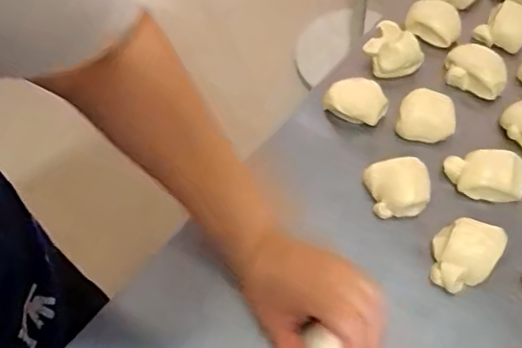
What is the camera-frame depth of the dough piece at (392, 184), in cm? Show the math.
Opposite edges: (363, 183), (431, 183)
Physical size parallel to the image plane ≈ 6.6 cm
Size in pixels = 431 - 363 = 68 px
Focal length ≈ 560 px
Depth = focal length * physical size / size in pixels = 560 * 6.6 / 68 = 54.4 cm
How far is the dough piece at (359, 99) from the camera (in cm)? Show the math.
Opposite edges: (322, 102), (388, 102)
Physical size parallel to the image plane ≈ 7.1 cm
Size in pixels = 388 - 322 = 66 px
Depth = focal length * physical size / size in pixels = 560 * 7.1 / 66 = 60.2 cm
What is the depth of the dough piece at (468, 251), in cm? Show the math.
Opposite edges: (431, 245), (506, 245)
Physical size parallel to the image plane ≈ 6.9 cm
Size in pixels = 506 - 431 = 75 px
Depth = focal length * physical size / size in pixels = 560 * 6.9 / 75 = 51.5 cm
